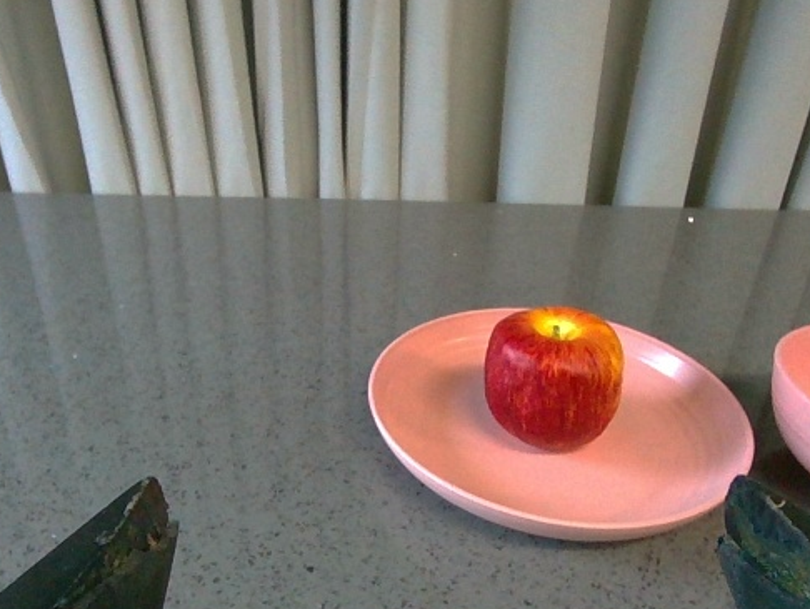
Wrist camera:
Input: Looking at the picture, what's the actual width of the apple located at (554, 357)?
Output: 6.5 cm.
